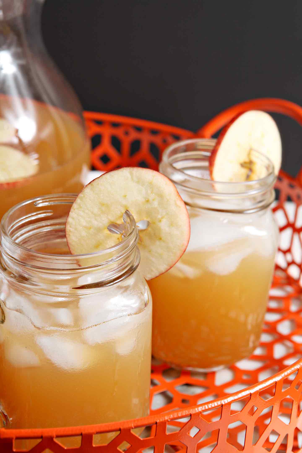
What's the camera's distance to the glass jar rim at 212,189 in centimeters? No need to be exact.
About 51 centimetres.
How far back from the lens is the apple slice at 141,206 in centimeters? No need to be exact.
About 45 centimetres.
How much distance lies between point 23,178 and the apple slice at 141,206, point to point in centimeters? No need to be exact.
About 13 centimetres.
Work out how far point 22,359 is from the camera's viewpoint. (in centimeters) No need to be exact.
About 43 centimetres.
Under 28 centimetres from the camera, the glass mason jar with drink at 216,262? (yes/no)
No.
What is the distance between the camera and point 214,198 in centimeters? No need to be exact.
About 50 centimetres.
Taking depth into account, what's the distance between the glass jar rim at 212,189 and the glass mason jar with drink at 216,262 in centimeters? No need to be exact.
About 5 centimetres.
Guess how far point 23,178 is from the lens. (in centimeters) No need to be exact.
About 55 centimetres.
